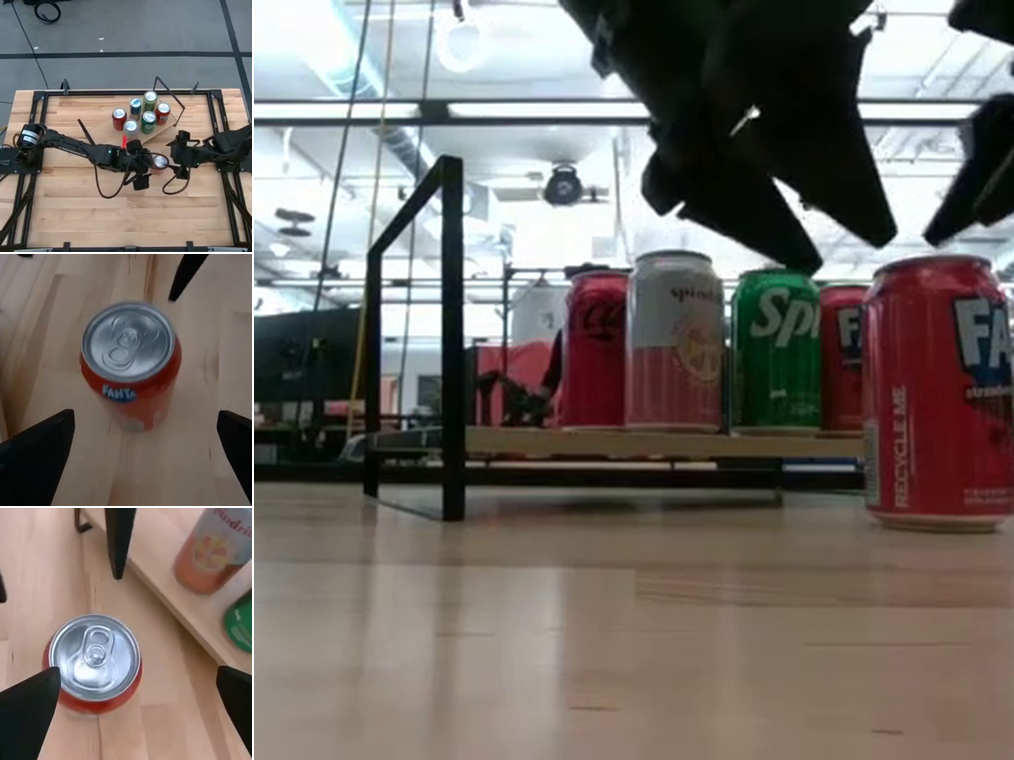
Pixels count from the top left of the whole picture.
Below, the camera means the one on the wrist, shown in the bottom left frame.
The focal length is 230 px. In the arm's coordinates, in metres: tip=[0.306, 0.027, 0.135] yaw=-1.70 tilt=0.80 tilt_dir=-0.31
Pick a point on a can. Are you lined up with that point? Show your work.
Can: pixel (94, 663)
Spot straight below the gripper: (130, 685)
Offset right in the picture ≈ -0.023 m
Offset up in the picture ≈ 0.011 m
Picture right, in the arm's axes = (cos(yaw), sin(yaw)) = (cos(-1.70), sin(-1.70)) = (-0.129, -0.992)
Picture up, in the arm's axes = (-sin(yaw), cos(yaw)) = (0.992, -0.129)
Move = offset right * picture right + offset up * picture up = -0.023 * (-0.129, -0.992) + 0.011 * (0.992, -0.129) = (0.014, 0.021) m
New position = tip + move = (0.306, 0.027) + (0.014, 0.021) = (0.320, 0.048) m
Length of the move = sqrt(0.014^2 + 0.021^2) = 0.025 m
Lined up (within 0.02 m)? 0.025 >= 0.02, so no
